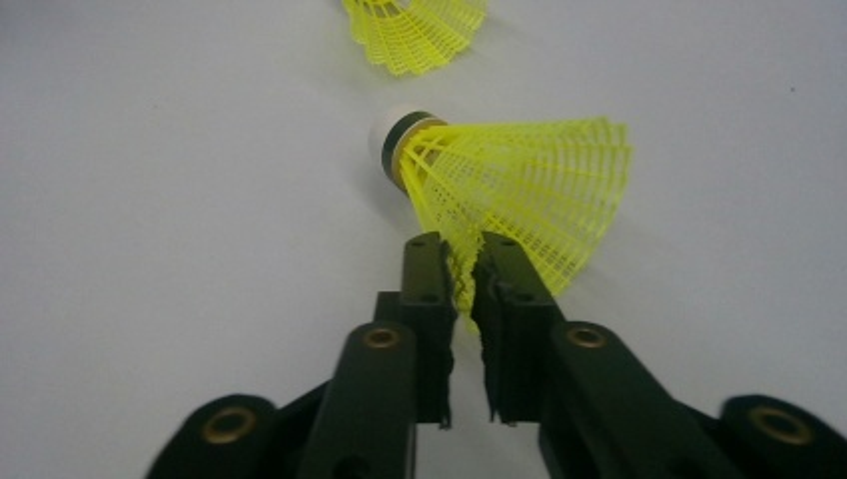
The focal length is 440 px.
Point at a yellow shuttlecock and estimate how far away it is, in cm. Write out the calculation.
Pixel: (412, 34)
Edge pixels: (354, 37), (472, 37)
Apparent span = 472 - 354 = 118 px
Real span: about 5.3 cm
Depth = focal length * real span / apparent span = 440 * 5.3 / 118 = 19.8 cm
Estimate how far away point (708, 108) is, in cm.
17.7
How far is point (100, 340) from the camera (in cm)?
13.5
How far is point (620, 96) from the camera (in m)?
0.181
